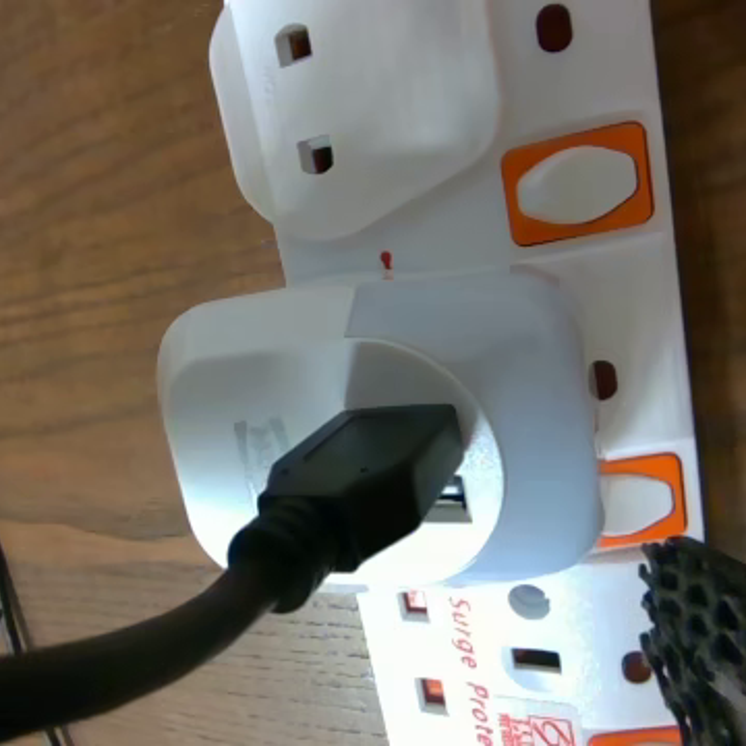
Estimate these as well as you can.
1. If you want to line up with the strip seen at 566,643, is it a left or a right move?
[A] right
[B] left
A
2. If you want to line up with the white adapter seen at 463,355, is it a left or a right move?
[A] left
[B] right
B
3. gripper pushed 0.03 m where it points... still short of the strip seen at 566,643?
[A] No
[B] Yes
A
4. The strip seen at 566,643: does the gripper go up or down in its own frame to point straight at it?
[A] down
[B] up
A
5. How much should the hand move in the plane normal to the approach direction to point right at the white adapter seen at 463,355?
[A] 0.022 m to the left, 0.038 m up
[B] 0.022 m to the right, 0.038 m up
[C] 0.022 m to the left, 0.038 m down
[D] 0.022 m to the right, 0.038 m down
B
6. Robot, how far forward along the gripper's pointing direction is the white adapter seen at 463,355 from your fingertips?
0.006 m
